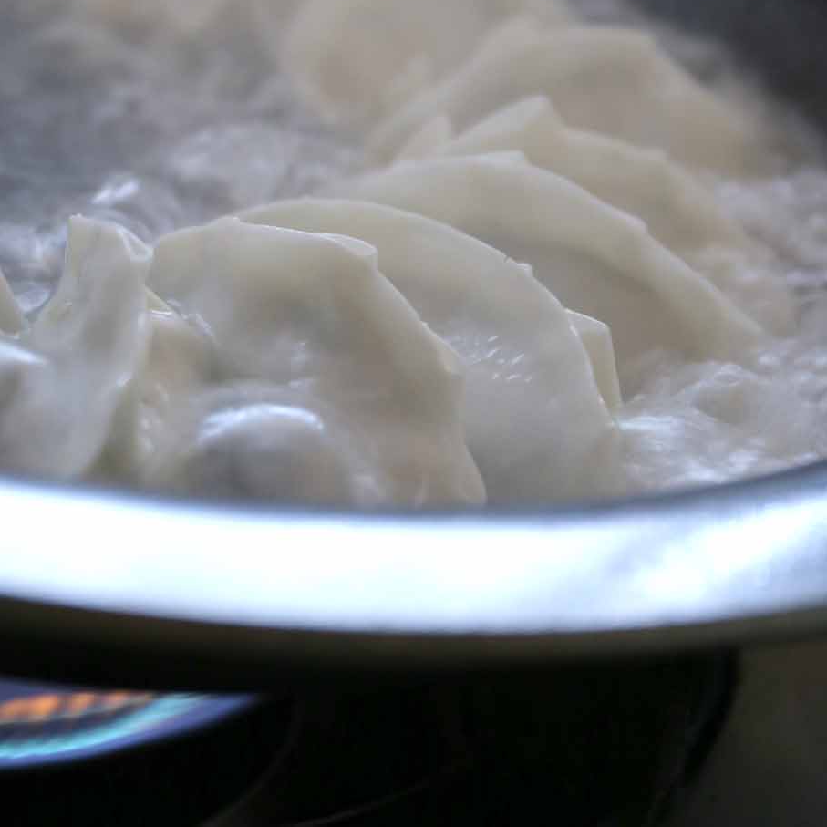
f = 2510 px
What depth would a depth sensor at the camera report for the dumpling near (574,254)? Around 43.8 centimetres.
